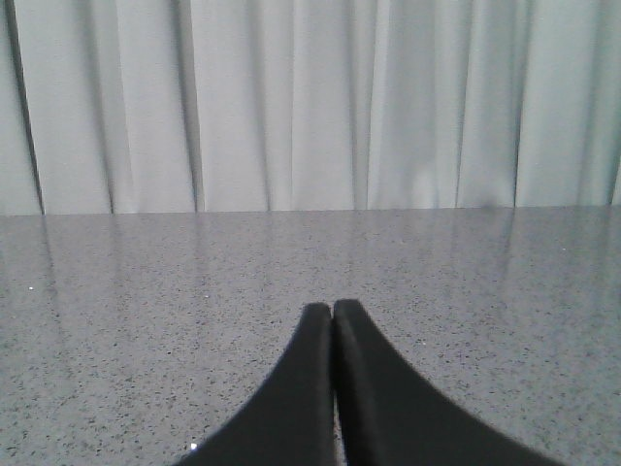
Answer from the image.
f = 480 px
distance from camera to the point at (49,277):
53 cm.
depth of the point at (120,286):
50 cm.
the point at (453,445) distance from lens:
6 cm.
